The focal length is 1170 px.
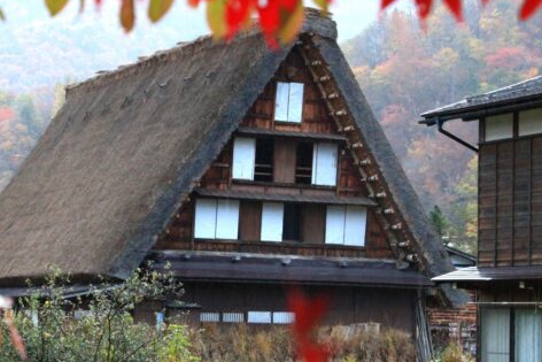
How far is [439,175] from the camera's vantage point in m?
52.4

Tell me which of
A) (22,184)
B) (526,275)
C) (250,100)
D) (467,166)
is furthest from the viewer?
(467,166)

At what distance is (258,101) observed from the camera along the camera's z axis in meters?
23.1

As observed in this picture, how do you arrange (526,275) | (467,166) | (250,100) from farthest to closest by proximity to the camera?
1. (467,166)
2. (250,100)
3. (526,275)

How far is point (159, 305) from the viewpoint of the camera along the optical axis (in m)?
20.8

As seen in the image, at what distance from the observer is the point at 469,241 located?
4419 centimetres

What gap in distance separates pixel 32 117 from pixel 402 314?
43565 mm

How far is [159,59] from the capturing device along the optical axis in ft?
87.5

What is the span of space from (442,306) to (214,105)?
22.6 feet

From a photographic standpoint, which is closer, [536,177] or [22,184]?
[536,177]

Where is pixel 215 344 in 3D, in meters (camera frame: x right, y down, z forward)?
(-1.01, 2.96, 21.11)

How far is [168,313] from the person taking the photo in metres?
21.2

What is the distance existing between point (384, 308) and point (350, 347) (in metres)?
2.84

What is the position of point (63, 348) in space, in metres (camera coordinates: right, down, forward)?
(-2.27, 1.84, 12.62)

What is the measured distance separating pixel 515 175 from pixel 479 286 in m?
1.62

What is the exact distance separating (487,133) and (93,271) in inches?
297

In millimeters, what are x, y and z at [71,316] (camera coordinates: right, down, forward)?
(-2466, 1678, 14271)

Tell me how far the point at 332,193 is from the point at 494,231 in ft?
27.6

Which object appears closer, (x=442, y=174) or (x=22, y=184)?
(x=22, y=184)

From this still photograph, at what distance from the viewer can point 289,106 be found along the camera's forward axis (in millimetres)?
23464

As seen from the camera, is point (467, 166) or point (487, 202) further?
point (467, 166)

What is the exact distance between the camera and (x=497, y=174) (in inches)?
616

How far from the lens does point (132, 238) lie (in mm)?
20014
